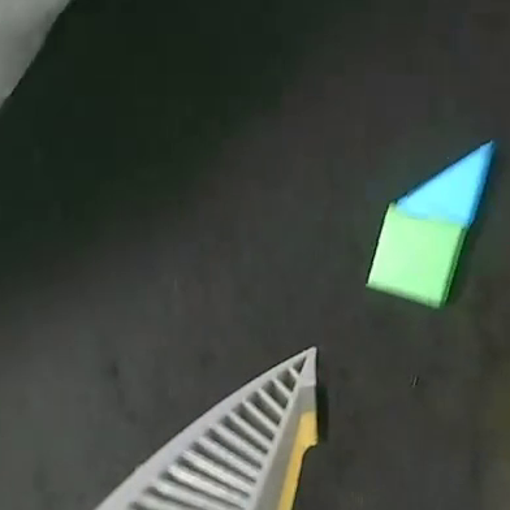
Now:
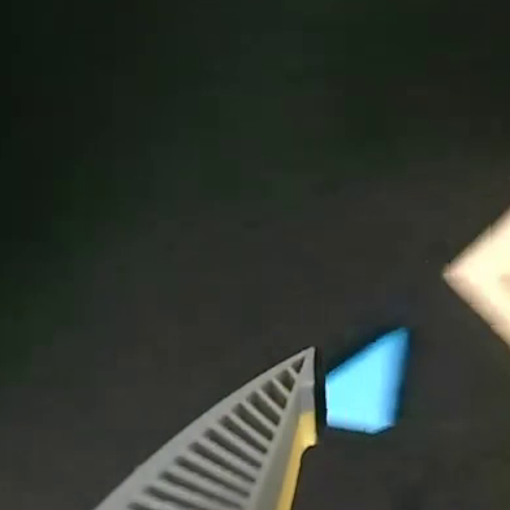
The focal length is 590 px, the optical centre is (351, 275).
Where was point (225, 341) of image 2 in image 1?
[355, 163]
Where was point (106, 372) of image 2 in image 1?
[271, 188]
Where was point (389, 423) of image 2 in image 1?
[466, 226]
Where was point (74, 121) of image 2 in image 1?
[287, 14]
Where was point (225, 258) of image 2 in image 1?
[366, 101]
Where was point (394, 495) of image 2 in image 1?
[464, 289]
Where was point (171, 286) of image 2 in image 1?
[326, 124]
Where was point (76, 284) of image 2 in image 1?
[265, 124]
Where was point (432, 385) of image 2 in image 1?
[503, 196]
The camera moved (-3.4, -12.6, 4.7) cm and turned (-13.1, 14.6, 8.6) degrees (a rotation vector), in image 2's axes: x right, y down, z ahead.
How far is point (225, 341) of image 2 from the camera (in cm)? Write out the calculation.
Match in image 1: (355, 163)
Lens distortion: small
Corrected for the turn = (355, 163) rotated by (13.1, -14.6, -8.6) degrees = (166, 20)
Disparity in y = 20 - 341 = -321 px
Pixels from centre = 20 - 275 = -255 px
Depth = (focal length × move down - pixels from centre × move ahead) / disparity = (590 × (-12.6) - (-255) × 4.7) / (-321) = (-7434 - (-1198.5)) / (-321) = -6235.5 / (-321) = 19.4 cm
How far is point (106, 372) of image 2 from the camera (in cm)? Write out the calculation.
Match in image 1: (271, 188)
Lens distortion: small
Corrected for the turn = (271, 188) rotated by (13.1, -14.6, -8.6) degrees = (72, 57)
Disparity in y = 57 - 372 = -315 px
Pixels from centre = 57 - 275 = -218 px
Depth = (focal length × move down - pixels from centre × move ahead) / disparity = (590 × (-12.6) - (-218) × 4.7) / (-315) = (-7434 - (-1024.6)) / (-315) = -6409.4 / (-315) = 20.3 cm
